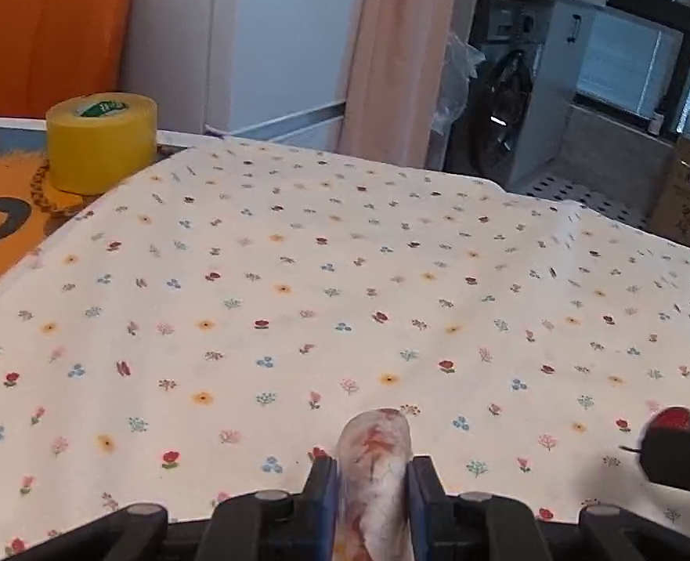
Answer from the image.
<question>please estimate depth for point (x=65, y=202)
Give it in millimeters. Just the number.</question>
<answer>355</answer>
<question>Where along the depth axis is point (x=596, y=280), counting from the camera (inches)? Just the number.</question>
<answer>13.8</answer>
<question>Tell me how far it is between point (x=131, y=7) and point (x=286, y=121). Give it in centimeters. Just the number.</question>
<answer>35.1</answer>
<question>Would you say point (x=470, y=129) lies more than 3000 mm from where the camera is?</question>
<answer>No.</answer>
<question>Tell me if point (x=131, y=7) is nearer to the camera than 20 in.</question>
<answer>No.</answer>
